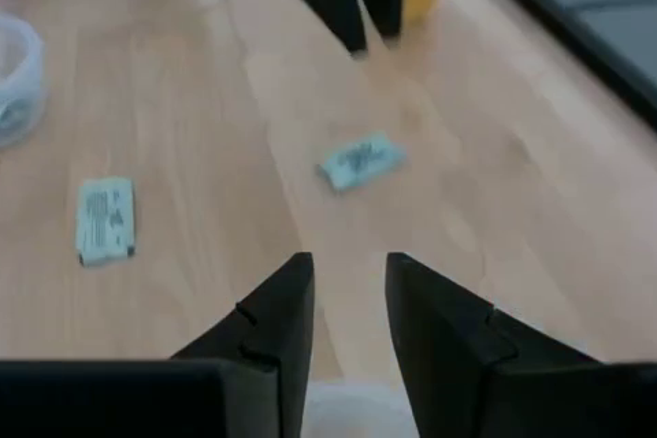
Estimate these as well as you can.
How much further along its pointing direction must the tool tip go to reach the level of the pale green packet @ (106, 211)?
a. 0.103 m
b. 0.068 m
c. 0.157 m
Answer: c. 0.157 m
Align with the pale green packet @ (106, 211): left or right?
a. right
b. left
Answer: b. left
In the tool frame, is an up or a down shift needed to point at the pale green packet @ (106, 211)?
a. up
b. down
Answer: b. down
